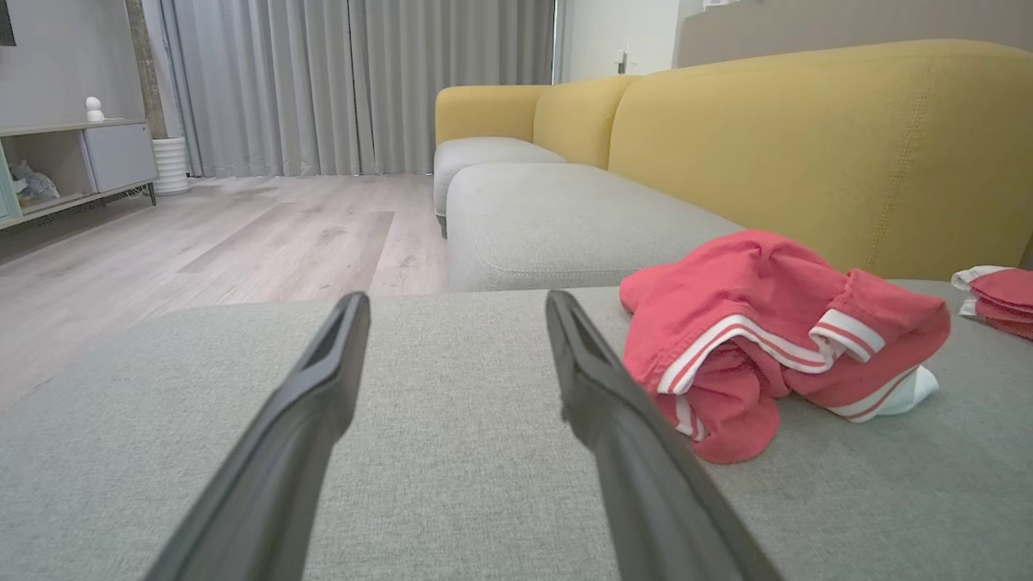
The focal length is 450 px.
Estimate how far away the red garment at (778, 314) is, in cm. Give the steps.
Real span ~ 10.6 cm
Opposite edges: (751, 230), (805, 396)
Span in the image = sqrt((805 - 751)**2 + (396 - 230)**2) = 175 px
Depth = focal length * real span / span in the image = 450 * 10.6 / 175 = 27.3 cm
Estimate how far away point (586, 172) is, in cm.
136.3
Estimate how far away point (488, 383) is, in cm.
32.0
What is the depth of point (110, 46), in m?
2.708
